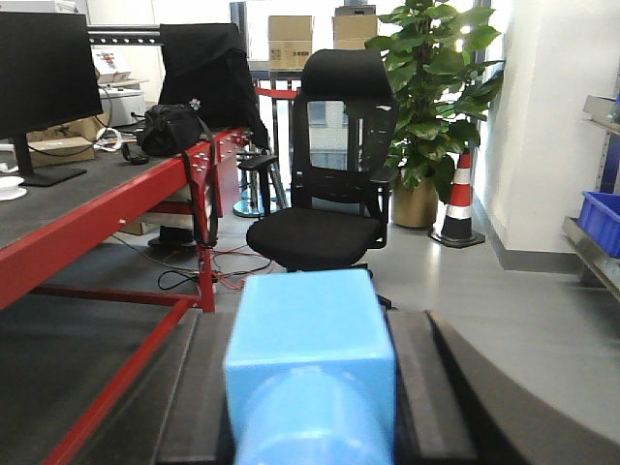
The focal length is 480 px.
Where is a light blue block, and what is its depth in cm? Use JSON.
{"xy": [310, 358], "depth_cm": 8.0}
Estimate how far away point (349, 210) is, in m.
2.151
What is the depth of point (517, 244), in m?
2.253
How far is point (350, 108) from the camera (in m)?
2.048
